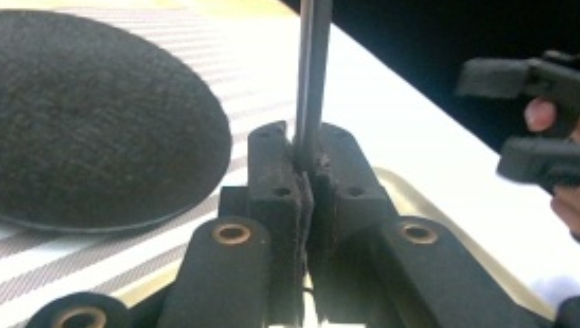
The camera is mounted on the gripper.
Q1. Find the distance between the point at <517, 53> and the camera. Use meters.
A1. 1.099m.

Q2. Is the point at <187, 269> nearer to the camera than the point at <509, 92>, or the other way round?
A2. The point at <187, 269>.

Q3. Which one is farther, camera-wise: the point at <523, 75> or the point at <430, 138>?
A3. The point at <430, 138> is deeper.

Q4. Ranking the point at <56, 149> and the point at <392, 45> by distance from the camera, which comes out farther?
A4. The more distant is the point at <392, 45>.

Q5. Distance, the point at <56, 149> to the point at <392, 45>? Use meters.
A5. About 1.104m.

